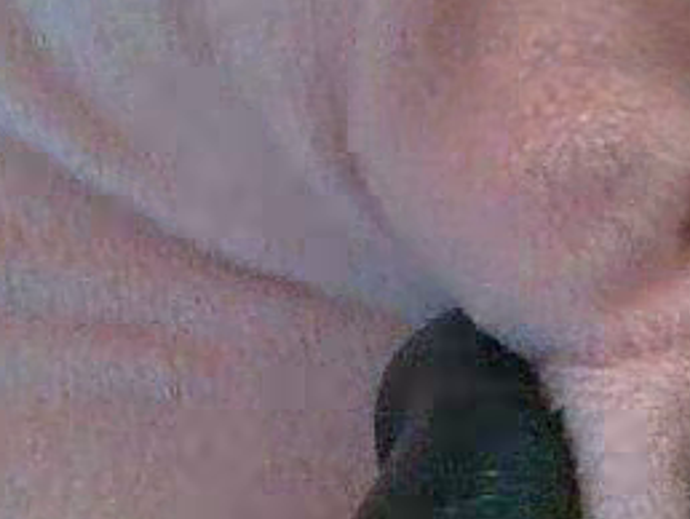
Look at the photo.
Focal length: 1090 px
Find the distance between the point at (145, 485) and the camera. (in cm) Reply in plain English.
The point at (145, 485) lies at roughly 10.6 cm from the camera.

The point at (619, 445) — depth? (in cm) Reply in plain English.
The point at (619, 445) sits 6.6 cm from the camera.

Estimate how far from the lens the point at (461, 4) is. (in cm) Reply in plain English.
As far as I can tell, the point at (461, 4) is 7.3 cm from the camera.

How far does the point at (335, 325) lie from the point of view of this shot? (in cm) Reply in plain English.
The point at (335, 325) sits 9.9 cm from the camera.

